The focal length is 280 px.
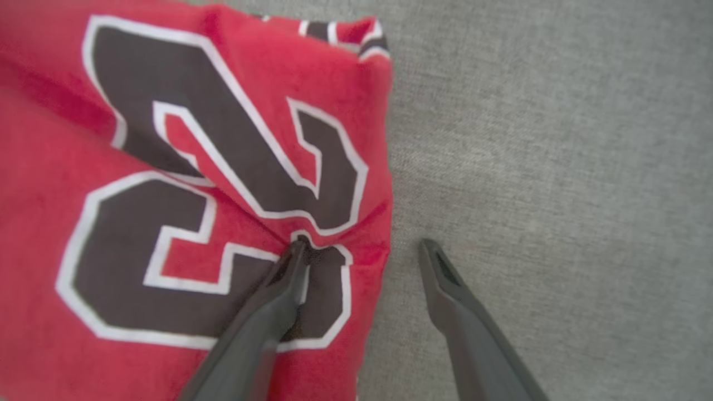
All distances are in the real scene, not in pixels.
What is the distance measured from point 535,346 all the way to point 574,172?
0.062 meters

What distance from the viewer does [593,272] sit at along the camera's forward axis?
92 millimetres

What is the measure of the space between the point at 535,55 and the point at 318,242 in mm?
94

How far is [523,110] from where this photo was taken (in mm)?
89

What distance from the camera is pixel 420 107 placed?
0.091 m

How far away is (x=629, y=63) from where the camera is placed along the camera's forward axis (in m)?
0.088

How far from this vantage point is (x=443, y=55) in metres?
0.090

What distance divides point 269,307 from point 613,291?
11.4 cm

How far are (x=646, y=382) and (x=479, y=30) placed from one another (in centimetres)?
14.1

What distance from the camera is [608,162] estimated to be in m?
0.089

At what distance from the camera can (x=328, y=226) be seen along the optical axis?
0.278ft

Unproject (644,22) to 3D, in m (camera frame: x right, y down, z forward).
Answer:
(0.099, -0.061, 0.087)

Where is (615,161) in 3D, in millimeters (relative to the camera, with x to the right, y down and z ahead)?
(87, -12, 89)

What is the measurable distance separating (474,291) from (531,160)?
48 mm

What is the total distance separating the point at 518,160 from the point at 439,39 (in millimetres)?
48

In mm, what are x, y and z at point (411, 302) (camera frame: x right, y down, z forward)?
(20, 36, 97)

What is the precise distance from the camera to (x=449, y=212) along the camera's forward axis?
0.093m

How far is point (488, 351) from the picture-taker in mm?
63
